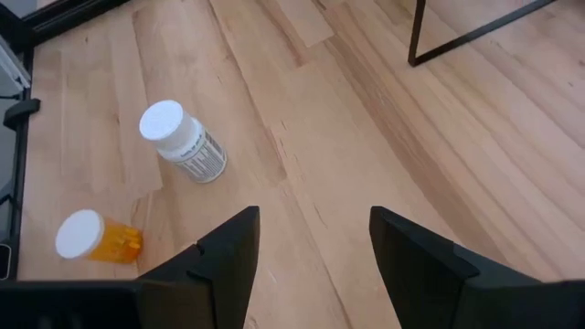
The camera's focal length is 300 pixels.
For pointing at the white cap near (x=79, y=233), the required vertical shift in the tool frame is down.
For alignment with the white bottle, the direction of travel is left.
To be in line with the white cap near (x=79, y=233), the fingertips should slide 20.1 cm left.
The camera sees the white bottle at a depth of 27.8 cm.
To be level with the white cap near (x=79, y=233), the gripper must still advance 13.3 cm.
